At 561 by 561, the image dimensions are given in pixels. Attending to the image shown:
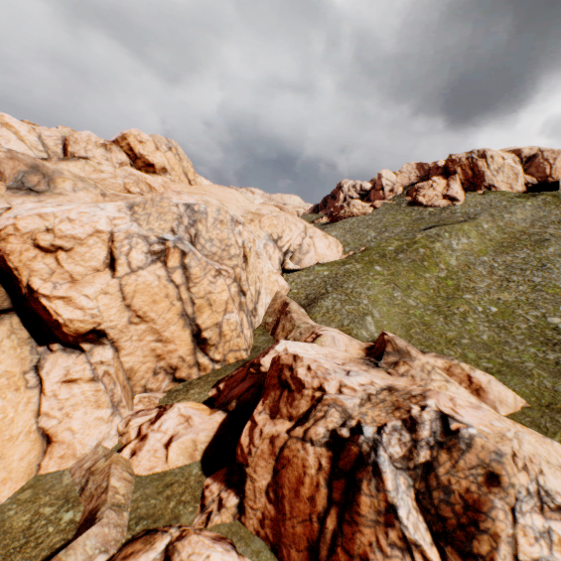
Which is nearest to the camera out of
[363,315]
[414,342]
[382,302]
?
[414,342]

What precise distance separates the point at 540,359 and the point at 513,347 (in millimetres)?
2661

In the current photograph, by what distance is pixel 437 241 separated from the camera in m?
50.4

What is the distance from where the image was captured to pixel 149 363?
24524 mm

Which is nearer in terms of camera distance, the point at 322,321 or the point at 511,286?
the point at 322,321

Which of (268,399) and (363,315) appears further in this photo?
(363,315)

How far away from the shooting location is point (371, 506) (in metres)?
11.6

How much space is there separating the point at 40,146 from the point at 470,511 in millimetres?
53083

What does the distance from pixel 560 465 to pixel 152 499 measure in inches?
734

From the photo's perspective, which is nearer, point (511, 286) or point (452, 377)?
point (452, 377)

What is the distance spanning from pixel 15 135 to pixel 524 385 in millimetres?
58410

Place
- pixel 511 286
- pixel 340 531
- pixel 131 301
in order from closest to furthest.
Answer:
1. pixel 340 531
2. pixel 131 301
3. pixel 511 286

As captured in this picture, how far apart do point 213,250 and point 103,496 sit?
62.0 feet

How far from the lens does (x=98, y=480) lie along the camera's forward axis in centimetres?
1701

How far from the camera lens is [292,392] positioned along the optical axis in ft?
57.9

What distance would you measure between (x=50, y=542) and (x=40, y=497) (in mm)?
3247

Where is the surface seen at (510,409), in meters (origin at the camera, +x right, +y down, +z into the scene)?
(16.45, 9.25, 21.86)

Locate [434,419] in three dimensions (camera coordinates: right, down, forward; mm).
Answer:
(6700, 6069, 13392)

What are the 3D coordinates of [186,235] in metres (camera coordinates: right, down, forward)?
(-7.65, -3.57, 26.28)

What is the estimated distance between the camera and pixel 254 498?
48.7ft

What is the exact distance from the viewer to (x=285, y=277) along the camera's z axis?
44.2 meters

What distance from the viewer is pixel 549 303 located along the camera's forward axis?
36.7 meters

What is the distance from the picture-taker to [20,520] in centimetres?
1525
